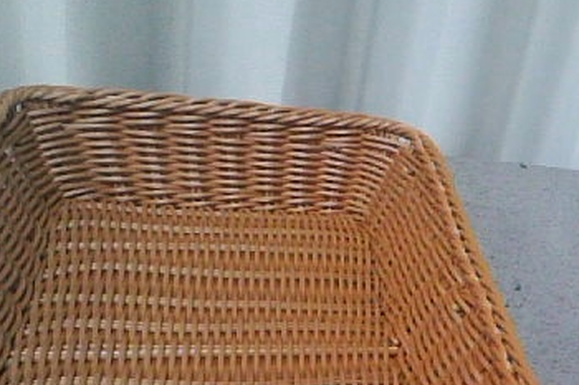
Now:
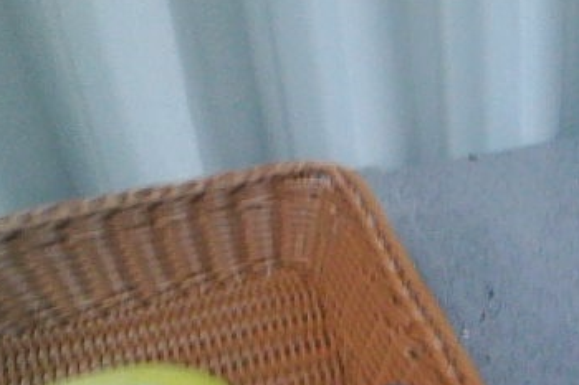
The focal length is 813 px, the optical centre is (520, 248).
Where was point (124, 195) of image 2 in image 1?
[226, 104]
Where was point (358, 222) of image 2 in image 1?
[430, 185]
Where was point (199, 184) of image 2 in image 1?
[293, 112]
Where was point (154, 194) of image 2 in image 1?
[252, 110]
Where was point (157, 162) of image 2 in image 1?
[242, 86]
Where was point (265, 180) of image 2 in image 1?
[352, 126]
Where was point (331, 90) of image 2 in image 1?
[416, 67]
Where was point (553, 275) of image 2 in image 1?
out of view
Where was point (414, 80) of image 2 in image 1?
[491, 80]
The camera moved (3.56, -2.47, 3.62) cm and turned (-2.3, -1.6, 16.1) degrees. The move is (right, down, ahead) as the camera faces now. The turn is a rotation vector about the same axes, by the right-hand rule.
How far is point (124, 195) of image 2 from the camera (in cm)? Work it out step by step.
In image 1: (226, 104)
Lens distortion: small
Without the rotation = (226, 104) rotated by (2.3, 1.6, -16.1) degrees = (217, 156)
Shift in x = 217 - 124 = 93 px
Pixels from centre = 217 - 520 = -303 px
Depth = (focal length * move right - pixels from centre * move ahead) / shift = (813 * 3.56 - (-303) * 3.62) / 93 = (2894.28 - (-1096.86)) / 93 = 3991.14 / 93 = 42.9 cm
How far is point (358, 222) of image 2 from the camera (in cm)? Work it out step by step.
In image 1: (430, 185)
Lens distortion: small
Without the rotation = (430, 185) rotated by (2.3, 1.6, -16.1) degrees = (434, 177)
Shift in x = 434 - 358 = 76 px
Pixels from centre = 434 - 520 = -86 px
Depth = (focal length * move right - pixels from centre * move ahead) / shift = (813 * 3.56 - (-86) * 3.62) / 76 = (2894.28 - (-311.32)) / 76 = 3205.6 / 76 = 42.2 cm
